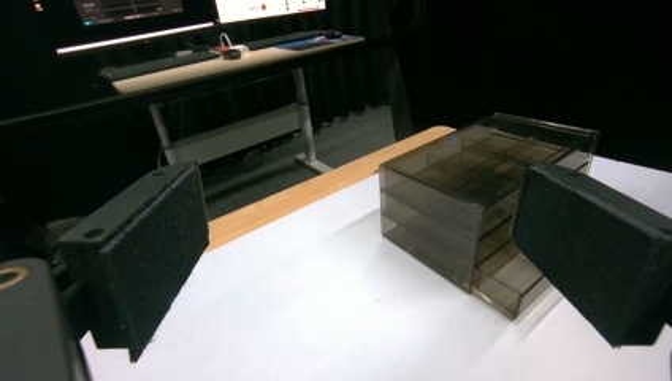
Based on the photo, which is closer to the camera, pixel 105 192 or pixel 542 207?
pixel 542 207

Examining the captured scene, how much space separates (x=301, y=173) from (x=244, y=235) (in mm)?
1695

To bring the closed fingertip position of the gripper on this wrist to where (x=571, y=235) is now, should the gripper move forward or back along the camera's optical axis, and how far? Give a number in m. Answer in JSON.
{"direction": "back", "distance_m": 0.027}

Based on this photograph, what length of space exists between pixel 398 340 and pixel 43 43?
5.725 feet

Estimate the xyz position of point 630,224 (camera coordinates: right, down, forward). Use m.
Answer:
(0.056, 0.006, 0.065)

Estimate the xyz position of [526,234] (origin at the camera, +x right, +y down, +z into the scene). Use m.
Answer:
(0.054, 0.012, 0.097)

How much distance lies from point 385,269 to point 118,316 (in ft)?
1.150

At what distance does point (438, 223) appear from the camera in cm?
34.8

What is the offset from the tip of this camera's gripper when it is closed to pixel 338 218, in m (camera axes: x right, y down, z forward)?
(-0.002, 0.044, 0.383)

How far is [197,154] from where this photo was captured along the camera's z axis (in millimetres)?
1816

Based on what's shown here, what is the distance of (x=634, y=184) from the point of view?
48.6cm

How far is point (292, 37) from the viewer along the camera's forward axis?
177.6cm

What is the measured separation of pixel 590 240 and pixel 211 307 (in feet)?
1.206

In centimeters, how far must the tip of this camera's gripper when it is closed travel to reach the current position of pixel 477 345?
26.5

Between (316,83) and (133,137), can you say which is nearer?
(133,137)

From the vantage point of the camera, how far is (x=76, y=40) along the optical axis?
1305 millimetres

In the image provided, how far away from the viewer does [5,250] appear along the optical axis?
1314 mm

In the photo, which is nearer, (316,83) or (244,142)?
(244,142)

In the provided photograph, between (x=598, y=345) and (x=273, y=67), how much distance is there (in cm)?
118.3

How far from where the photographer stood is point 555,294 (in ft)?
1.118

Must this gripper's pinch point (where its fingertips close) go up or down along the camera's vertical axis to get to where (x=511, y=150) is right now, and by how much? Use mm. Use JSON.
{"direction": "up", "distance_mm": 50}

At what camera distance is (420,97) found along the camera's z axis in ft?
4.541

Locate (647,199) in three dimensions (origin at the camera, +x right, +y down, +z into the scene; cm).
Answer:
(41.3, 1.1, 45.3)

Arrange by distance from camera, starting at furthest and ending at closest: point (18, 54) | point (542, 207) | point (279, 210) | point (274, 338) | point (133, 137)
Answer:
point (133, 137)
point (18, 54)
point (279, 210)
point (274, 338)
point (542, 207)

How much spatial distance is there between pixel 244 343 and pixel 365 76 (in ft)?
9.315

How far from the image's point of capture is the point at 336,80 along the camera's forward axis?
8.958 feet

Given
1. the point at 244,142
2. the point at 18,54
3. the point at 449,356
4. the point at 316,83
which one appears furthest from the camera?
the point at 316,83
